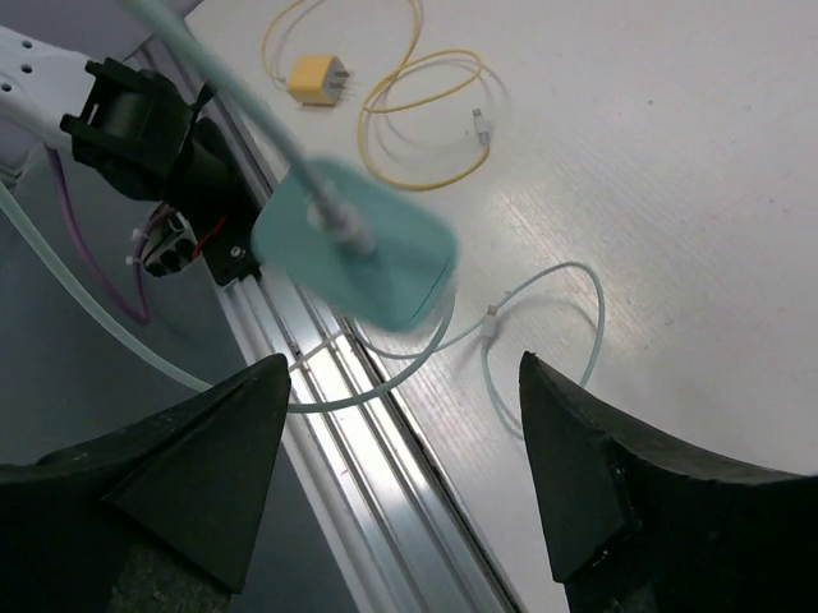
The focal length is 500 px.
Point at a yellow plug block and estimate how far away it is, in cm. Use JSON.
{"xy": [316, 79], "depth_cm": 46.8}
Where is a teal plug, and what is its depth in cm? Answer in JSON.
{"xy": [390, 287], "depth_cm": 12.5}
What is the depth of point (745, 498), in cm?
4.4
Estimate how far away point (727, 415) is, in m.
0.299
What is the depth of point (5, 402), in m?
0.528
